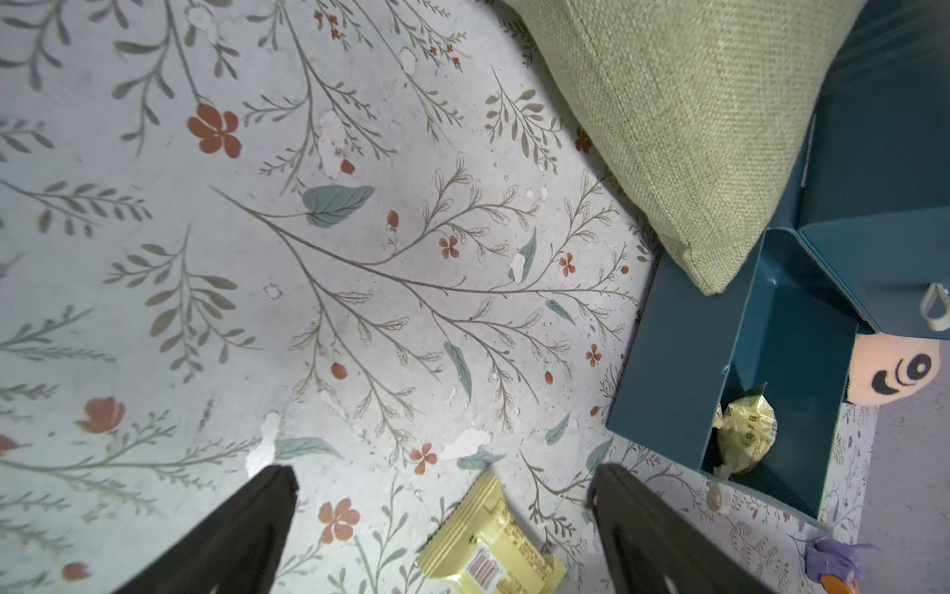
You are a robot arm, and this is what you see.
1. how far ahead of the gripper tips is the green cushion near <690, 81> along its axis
8.6 centimetres.
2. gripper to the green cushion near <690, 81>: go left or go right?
Right.
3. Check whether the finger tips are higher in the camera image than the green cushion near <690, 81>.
No.
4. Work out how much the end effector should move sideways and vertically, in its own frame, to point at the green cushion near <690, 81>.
Right 9.2 centimetres, up 9.9 centimetres.
